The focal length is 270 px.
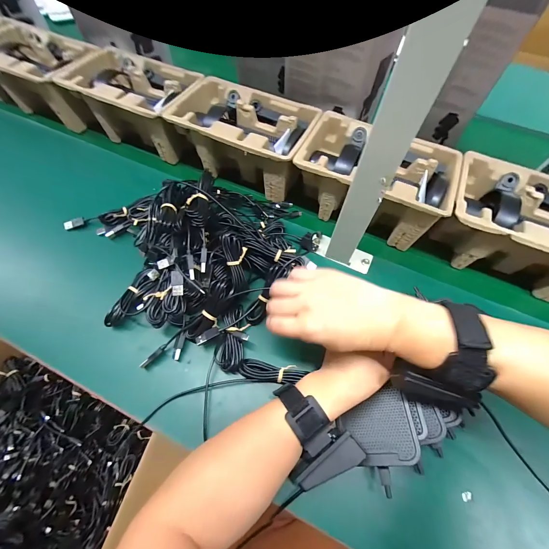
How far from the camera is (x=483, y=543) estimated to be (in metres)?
0.293

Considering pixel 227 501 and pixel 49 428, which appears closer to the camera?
pixel 227 501

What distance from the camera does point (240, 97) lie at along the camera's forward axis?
18.41 inches

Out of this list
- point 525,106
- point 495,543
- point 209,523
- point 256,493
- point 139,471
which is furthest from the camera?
point 525,106

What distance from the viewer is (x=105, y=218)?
415 mm

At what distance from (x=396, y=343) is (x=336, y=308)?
0.058 meters

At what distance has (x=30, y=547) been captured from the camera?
0.498 meters

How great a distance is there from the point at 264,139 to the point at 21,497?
78.2 centimetres

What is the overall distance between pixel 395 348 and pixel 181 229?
0.268 meters

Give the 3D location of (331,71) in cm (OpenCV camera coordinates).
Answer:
(9.8, -34.8, 45.9)

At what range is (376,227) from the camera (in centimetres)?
46.5

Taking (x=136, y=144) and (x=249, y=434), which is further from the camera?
(x=136, y=144)

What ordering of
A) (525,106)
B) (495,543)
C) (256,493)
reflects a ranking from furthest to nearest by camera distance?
(525,106)
(495,543)
(256,493)

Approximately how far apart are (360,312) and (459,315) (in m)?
0.076

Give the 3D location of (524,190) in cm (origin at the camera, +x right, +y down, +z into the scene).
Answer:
(35.7, -12.0, 38.4)

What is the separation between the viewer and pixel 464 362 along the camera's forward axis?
204 millimetres

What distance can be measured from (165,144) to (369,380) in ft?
1.659

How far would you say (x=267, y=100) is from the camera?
464 millimetres

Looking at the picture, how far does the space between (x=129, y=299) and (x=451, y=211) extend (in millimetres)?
441

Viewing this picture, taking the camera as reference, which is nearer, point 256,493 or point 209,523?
point 209,523

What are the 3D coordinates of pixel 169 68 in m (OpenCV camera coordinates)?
(-0.195, -0.382, 0.499)

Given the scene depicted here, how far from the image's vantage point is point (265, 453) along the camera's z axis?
0.263m

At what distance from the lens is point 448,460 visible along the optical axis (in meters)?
0.331
